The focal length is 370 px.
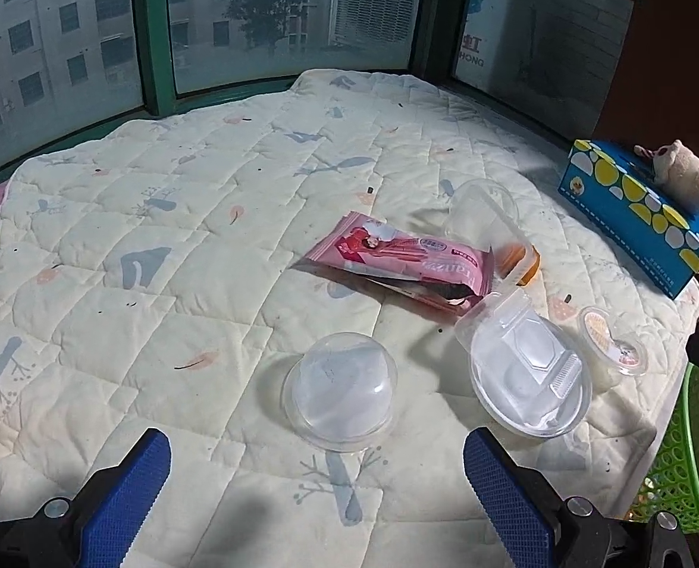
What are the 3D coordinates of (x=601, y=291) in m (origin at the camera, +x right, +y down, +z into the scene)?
(0.258, -0.002, 0.310)

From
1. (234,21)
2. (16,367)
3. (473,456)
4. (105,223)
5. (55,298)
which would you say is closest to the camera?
(473,456)

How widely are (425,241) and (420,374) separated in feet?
0.345

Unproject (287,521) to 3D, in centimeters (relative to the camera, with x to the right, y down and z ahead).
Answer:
(-2.9, 11.6, 15.1)

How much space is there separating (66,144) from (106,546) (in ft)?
1.995

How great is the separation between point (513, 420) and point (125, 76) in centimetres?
66.8

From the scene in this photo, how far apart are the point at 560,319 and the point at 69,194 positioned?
52.1 centimetres

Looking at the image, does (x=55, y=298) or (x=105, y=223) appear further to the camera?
(x=105, y=223)

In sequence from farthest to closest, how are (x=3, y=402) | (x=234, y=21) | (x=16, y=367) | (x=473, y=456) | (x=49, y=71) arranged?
(x=234, y=21) → (x=49, y=71) → (x=16, y=367) → (x=3, y=402) → (x=473, y=456)

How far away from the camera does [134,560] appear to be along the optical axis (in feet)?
0.390

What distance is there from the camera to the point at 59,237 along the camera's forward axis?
27.5 cm

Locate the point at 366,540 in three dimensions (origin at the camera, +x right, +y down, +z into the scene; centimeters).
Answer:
(1.2, 12.5, 14.9)

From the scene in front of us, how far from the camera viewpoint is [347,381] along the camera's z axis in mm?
200

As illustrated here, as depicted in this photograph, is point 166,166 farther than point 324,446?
Yes

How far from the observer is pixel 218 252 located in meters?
0.280

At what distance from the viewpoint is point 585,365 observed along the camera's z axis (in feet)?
0.705

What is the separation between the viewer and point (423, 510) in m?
0.163

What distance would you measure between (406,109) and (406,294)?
44.2cm

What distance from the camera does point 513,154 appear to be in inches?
20.14

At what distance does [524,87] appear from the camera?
0.882m

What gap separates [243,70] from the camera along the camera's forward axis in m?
0.577

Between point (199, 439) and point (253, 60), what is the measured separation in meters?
0.649

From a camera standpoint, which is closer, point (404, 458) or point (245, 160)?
point (404, 458)
